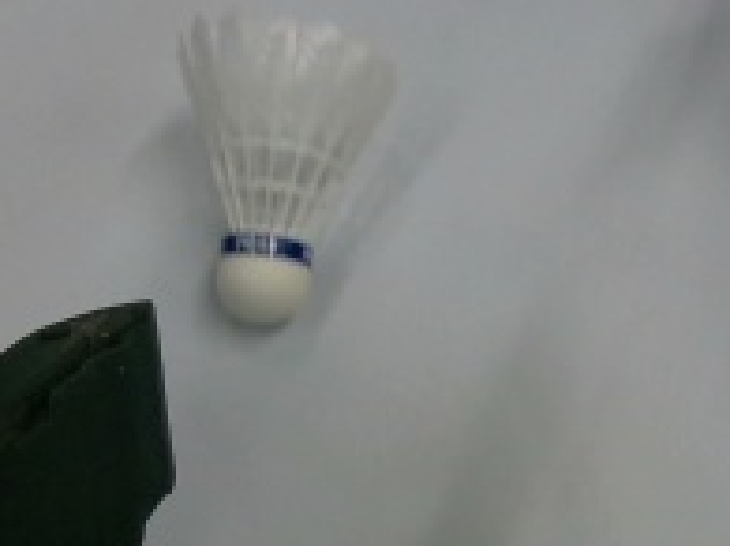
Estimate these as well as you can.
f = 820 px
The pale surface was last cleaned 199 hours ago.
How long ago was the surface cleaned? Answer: 199 hours ago
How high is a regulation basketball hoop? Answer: 10 feet (3.05 m)
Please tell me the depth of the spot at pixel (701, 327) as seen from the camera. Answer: 9.4 in
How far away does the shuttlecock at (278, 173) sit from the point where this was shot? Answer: 9.1 in
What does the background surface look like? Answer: Plain, pale grey
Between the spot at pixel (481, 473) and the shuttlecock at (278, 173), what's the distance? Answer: 3.9 in
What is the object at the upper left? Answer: Shuttlecock
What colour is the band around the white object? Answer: Blue
